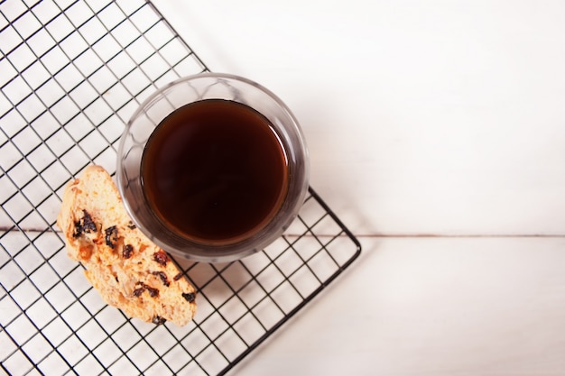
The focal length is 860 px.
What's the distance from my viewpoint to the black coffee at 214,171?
41.0 centimetres

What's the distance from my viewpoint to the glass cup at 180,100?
40.8 centimetres

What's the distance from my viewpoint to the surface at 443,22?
46.2 centimetres

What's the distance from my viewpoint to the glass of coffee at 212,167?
41.0 centimetres

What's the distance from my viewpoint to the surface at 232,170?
41.1 centimetres

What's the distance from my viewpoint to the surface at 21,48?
44.5 centimetres

